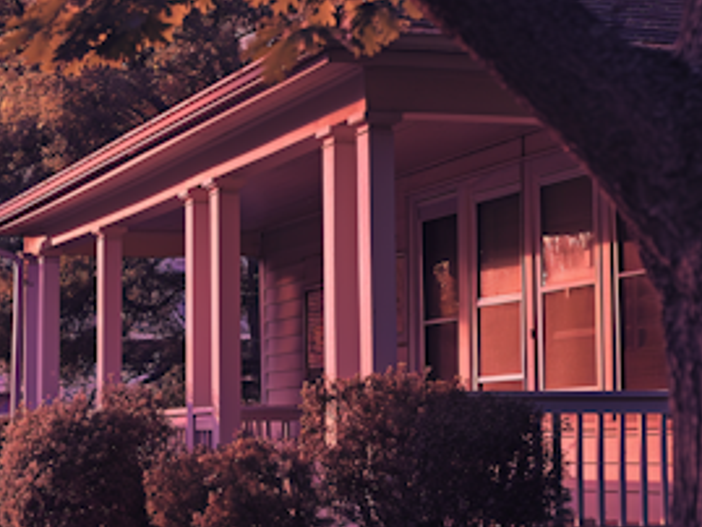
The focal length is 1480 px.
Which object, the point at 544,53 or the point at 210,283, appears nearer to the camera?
the point at 544,53

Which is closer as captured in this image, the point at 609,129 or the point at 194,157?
the point at 609,129

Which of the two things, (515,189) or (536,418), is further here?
(515,189)

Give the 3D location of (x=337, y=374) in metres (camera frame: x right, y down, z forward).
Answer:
(-0.10, 0.82, 10.93)

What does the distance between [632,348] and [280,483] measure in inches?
158

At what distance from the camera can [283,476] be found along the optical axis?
966cm

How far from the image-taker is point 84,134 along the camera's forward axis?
21.1 meters

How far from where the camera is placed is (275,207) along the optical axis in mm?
17164

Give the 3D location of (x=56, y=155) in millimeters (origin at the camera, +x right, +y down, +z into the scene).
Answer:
(-4371, -1620, 21760)

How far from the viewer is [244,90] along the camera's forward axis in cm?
1152

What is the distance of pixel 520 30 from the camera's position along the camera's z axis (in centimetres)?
453

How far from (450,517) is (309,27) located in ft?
11.8

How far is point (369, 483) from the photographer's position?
9.28 m

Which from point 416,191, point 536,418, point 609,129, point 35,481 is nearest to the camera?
point 609,129

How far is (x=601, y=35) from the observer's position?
455cm

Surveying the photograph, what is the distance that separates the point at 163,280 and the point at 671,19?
15.4 metres

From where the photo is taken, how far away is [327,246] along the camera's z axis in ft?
37.2

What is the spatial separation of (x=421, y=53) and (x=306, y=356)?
7971 millimetres

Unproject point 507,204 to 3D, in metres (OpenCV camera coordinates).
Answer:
(1.43, -0.53, 13.97)

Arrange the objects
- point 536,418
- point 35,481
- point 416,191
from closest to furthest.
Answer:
point 536,418
point 35,481
point 416,191

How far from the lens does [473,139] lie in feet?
44.3

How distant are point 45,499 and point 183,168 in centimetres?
372

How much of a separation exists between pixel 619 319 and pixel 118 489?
434 cm
